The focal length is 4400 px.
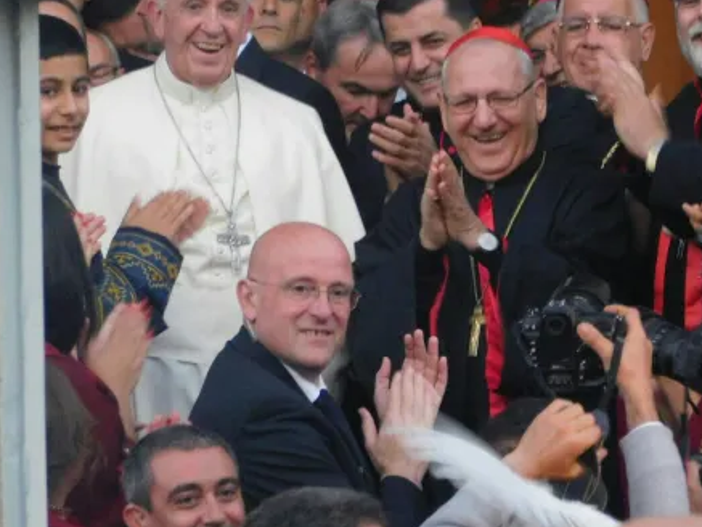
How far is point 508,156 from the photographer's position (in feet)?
39.8

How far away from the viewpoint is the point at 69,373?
10.4 meters

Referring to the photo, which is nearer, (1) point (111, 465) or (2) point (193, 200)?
(1) point (111, 465)

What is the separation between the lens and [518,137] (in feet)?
39.8

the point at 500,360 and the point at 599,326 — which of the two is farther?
the point at 500,360

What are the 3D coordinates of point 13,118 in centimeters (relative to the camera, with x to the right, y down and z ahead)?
(-53, -23, 690)

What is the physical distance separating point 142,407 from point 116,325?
2.19ft

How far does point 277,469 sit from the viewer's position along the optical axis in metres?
10.3

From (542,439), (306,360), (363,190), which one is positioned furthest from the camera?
(363,190)

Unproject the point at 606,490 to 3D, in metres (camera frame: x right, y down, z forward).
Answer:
(0.58, 0.51, 9.94)

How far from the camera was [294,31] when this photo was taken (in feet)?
49.1

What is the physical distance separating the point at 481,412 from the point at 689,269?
2.23 feet

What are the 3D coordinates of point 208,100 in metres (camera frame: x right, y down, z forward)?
(-0.43, -0.49, 13.11)

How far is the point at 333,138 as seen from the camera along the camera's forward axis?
1360 cm

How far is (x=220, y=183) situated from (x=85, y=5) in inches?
76.4

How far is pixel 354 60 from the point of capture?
14275 mm

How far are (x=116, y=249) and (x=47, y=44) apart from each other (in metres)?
0.66

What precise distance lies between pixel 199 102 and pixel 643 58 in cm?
136

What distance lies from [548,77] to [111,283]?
2879mm

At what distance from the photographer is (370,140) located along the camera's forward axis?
13391 millimetres

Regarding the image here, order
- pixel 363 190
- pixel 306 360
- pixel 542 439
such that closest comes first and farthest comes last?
pixel 542 439, pixel 306 360, pixel 363 190

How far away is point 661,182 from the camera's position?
11.6 metres

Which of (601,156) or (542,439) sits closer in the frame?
(542,439)
